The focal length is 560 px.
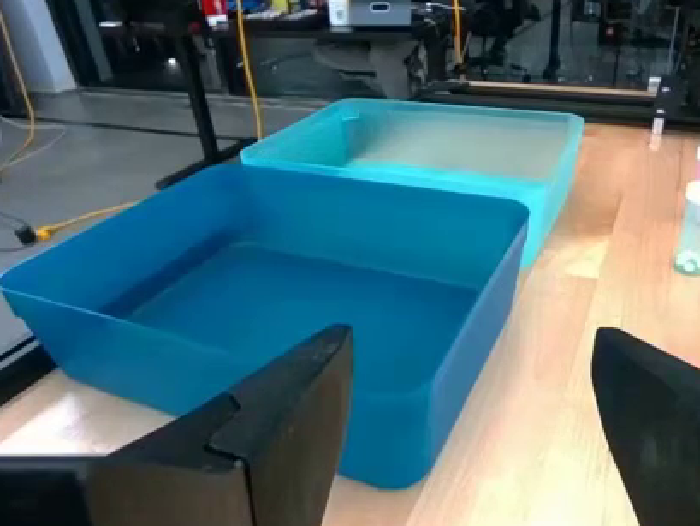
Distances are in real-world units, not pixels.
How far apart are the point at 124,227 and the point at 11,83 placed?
5081 millimetres

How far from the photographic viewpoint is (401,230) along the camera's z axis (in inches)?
15.50

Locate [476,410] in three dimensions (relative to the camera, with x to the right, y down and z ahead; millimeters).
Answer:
(67, 78, 288)

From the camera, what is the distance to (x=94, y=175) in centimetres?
328.9

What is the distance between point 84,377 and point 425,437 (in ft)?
0.694

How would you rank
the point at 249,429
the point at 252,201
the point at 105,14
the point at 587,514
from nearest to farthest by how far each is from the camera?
1. the point at 249,429
2. the point at 587,514
3. the point at 252,201
4. the point at 105,14

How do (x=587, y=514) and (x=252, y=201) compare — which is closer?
(x=587, y=514)

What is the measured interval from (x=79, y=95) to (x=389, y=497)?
18.416 ft

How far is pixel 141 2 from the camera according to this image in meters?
2.445

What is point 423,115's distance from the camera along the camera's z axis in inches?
21.94

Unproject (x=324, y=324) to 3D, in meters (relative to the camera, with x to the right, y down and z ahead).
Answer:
(-0.016, 0.040, 0.370)

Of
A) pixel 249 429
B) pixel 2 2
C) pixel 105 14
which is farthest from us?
pixel 2 2

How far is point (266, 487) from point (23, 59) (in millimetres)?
5701

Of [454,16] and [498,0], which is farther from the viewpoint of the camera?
[498,0]

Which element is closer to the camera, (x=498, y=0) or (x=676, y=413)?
(x=676, y=413)

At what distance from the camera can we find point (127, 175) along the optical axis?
3239mm

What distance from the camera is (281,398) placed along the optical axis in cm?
7.6

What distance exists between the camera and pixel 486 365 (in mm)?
315

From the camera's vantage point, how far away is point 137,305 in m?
0.405

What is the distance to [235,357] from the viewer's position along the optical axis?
0.249 m

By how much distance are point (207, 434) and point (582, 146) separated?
0.617 m

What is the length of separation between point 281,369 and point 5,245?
2.924 meters

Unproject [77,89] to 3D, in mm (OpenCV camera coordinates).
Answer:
(-2387, -1536, 5250)
